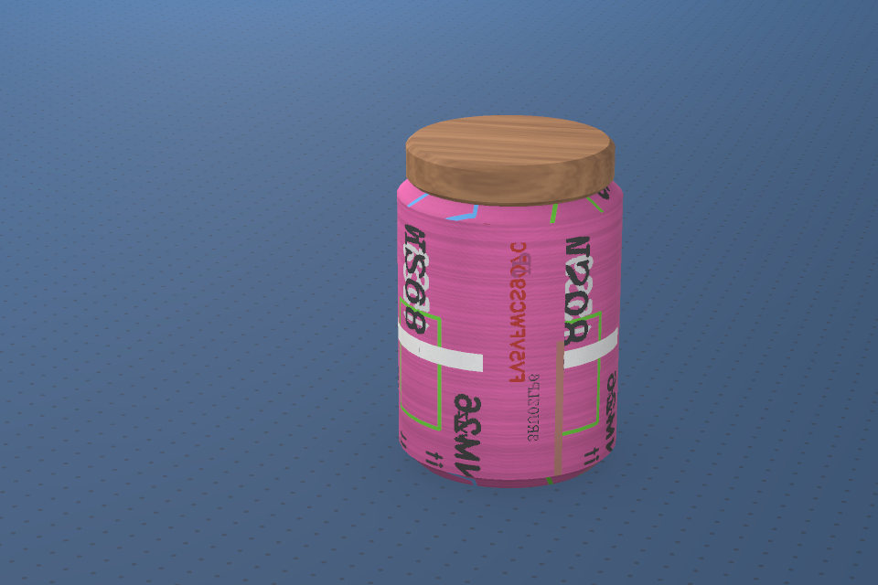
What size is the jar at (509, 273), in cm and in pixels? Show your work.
True span ≈ 13.9 cm
Edge pixels: (509, 115), (509, 487)
Span in pixels = 487 - 115 = 372 px
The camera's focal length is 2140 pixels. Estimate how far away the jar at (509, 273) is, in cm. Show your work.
Depth = focal length * true span / span in pixels = 2140 * 13.9 / 372 = 80.0 cm
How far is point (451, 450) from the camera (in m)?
0.776
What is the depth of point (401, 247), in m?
0.775
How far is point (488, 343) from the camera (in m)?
0.757
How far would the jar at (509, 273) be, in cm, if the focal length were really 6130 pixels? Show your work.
Depth = focal length * true span / span in pixels = 6130 * 13.9 / 372 = 229.1 cm
